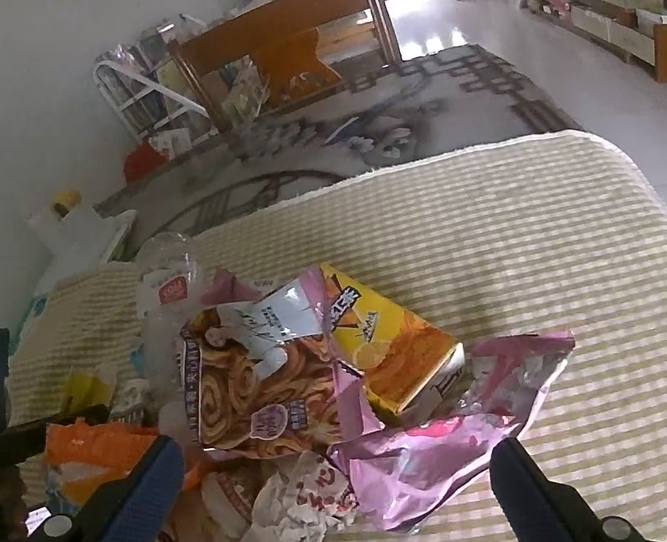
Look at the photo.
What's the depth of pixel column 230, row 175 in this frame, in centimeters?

Approx. 58.7 cm.

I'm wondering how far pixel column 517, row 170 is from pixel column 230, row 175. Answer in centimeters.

Approx. 40.0 cm.

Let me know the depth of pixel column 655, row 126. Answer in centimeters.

Approx. 140.8 cm.

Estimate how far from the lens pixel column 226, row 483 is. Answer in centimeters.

Approx. 18.4 cm.

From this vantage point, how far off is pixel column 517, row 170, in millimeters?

Approx. 356 mm.

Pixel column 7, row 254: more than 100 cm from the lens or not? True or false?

False.

